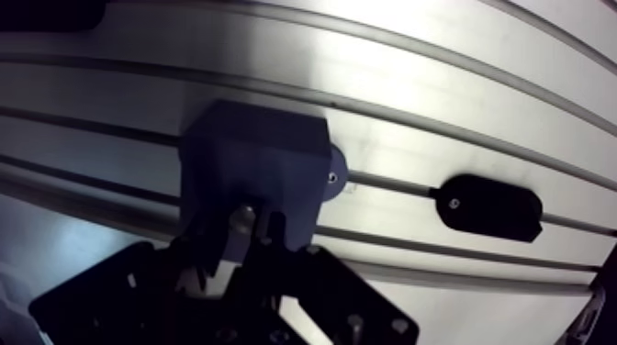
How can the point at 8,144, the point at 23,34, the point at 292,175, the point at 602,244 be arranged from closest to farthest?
the point at 292,175, the point at 23,34, the point at 8,144, the point at 602,244

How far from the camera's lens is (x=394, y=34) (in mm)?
211

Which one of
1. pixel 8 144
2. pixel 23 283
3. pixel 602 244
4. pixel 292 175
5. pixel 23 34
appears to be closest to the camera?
pixel 292 175

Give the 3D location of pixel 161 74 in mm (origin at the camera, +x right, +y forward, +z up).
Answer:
(-99, 222, 74)

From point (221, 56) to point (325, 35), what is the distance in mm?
68

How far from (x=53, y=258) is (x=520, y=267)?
0.462 m

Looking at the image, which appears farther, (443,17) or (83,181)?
(83,181)

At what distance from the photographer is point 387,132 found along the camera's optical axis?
0.235 m

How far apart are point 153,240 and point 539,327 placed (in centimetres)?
41.6

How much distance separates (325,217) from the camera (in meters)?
0.265

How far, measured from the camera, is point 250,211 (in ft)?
0.571

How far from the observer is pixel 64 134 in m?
0.237

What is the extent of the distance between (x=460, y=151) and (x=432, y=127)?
0.092ft

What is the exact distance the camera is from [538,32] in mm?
196

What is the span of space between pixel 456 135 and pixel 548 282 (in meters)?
0.217

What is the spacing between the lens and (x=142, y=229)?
10.49 inches

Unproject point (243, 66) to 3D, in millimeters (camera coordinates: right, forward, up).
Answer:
(-39, 216, 74)

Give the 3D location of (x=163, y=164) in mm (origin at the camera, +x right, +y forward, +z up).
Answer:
(-105, 248, 13)

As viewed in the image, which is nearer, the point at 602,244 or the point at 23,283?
the point at 602,244

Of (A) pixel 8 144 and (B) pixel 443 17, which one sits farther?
(A) pixel 8 144

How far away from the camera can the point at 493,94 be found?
0.719 feet

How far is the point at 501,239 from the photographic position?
0.273 metres

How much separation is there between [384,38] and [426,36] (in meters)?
0.028
